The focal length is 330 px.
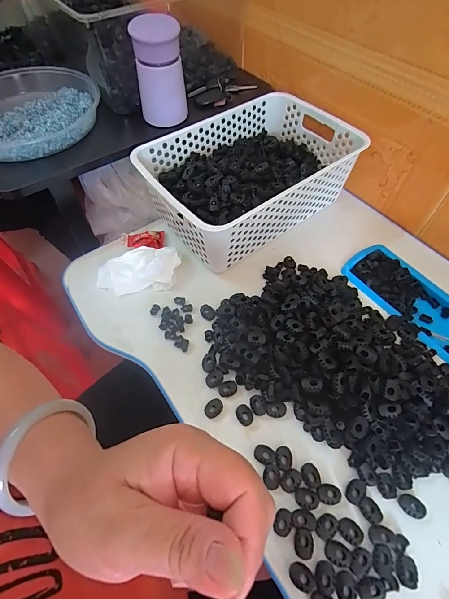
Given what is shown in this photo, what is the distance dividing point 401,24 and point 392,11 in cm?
1.9

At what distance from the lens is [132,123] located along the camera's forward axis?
52.9 centimetres

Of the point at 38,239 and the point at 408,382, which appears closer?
the point at 408,382

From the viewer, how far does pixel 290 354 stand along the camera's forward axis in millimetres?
380

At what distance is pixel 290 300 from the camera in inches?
16.50

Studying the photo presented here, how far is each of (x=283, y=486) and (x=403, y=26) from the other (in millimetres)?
552

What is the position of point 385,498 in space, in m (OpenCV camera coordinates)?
(0.156, 0.192, 0.339)

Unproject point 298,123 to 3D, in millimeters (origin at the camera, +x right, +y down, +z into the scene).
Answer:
(132, -316, 563)

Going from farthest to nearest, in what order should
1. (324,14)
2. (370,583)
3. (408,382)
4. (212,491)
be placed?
(324,14) → (408,382) → (370,583) → (212,491)

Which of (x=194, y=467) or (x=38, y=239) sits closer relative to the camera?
(x=194, y=467)

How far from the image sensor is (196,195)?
0.448 meters

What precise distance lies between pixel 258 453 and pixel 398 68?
1.648 ft

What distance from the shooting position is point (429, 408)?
14.52 inches

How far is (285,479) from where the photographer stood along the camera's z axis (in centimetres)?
34.1

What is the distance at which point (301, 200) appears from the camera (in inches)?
18.35

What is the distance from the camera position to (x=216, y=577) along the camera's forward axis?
0.417 feet

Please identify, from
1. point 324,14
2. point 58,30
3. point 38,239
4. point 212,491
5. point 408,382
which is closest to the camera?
point 212,491

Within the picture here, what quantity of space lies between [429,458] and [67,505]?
1.143 feet

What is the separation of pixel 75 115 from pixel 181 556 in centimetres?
58.9

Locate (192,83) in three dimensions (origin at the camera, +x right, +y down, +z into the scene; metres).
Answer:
(-0.060, -0.397, 0.569)

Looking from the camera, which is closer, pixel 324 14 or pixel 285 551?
pixel 285 551

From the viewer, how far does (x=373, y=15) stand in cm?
40.1

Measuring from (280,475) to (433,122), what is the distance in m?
0.466
